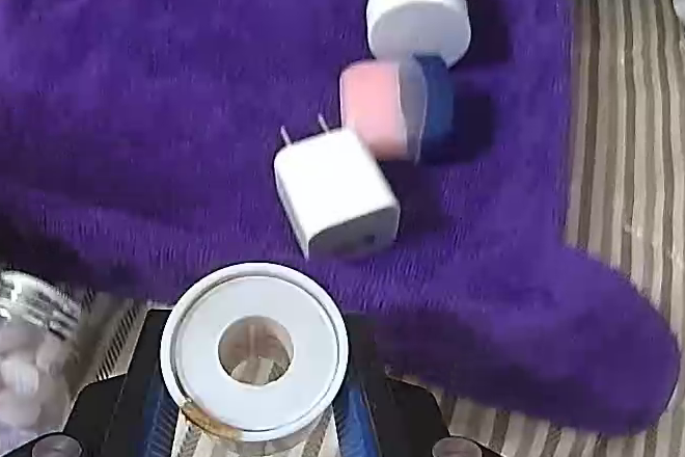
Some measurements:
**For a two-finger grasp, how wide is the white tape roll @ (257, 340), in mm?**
30 mm

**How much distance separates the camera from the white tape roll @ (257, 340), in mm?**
106 mm

